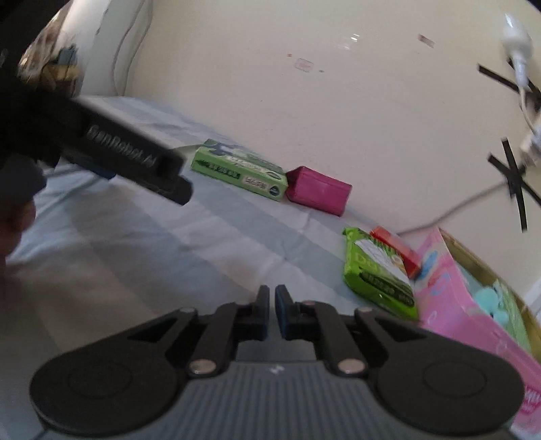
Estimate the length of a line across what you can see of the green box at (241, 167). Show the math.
Real size ≈ 12.0 cm
Edges: (196, 151), (287, 185)
Size in the image = √((287 - 196)² + (185 - 151)²) = 97 px
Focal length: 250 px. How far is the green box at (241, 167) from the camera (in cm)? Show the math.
Depth = focal length × real size / size in the image = 250 × 12.0 / 97 = 30.9 cm
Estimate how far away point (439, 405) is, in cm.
3.6
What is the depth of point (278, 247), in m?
0.236
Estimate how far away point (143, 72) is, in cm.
53.2
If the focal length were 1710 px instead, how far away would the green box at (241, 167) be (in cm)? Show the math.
Depth = focal length × real size / size in the image = 1710 × 12.0 / 97 = 211.5 cm
